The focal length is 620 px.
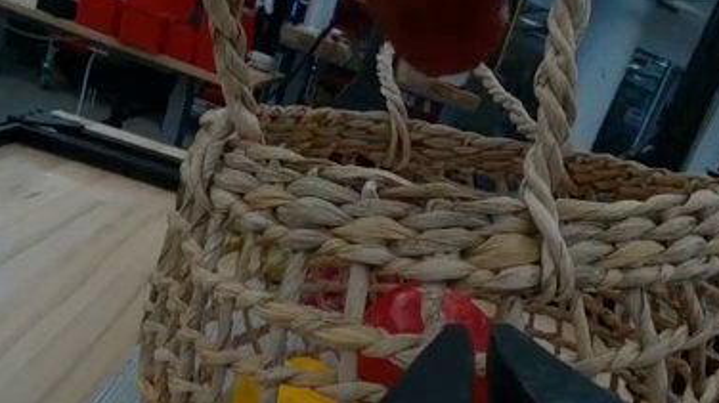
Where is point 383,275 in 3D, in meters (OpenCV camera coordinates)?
(0.006, 0.019, 0.159)

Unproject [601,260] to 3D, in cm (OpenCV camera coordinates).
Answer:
(6.4, 1.6, 15.7)

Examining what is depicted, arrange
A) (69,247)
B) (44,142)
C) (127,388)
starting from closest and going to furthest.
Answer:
(127,388) → (69,247) → (44,142)

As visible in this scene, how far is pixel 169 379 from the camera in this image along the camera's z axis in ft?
0.654

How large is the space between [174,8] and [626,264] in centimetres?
209.3

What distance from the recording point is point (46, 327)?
42.6 centimetres

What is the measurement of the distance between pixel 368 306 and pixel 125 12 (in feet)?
6.850

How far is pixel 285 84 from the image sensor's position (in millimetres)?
2289

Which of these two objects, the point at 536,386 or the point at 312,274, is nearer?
the point at 536,386

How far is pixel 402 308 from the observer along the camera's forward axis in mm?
157

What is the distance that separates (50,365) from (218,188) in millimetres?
275

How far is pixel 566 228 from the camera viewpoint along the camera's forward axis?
157 mm

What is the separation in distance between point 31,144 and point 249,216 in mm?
671

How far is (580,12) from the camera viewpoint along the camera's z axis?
0.142 meters

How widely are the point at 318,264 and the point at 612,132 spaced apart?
494.7 cm

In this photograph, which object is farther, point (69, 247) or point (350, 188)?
point (69, 247)

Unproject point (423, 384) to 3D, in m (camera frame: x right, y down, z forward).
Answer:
(0.008, 0.023, 0.077)

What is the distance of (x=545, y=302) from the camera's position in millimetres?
152

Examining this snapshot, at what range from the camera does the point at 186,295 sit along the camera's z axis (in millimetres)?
190

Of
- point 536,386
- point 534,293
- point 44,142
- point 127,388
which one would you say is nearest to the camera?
point 536,386

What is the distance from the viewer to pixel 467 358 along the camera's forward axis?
3.44 inches

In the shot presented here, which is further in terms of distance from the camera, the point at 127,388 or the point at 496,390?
the point at 127,388

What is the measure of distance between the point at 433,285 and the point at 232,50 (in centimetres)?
7.7
